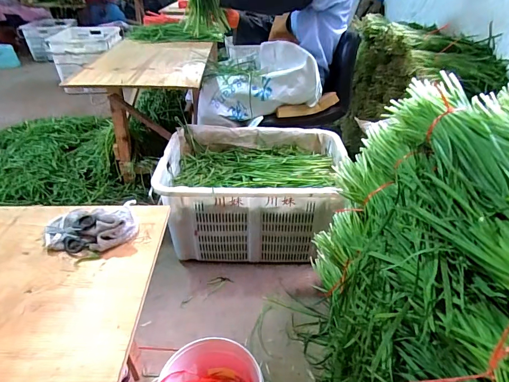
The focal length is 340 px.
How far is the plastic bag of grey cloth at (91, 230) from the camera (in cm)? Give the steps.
Edges: (43, 237), (138, 223)
Physical size ~ 18.5 cm
Apparent size = sqrt((138 - 43)**2 + (237 - 223)**2) = 96 px
Depth = focal length * physical size / apparent size = 340 * 18.5 / 96 = 65.5 cm
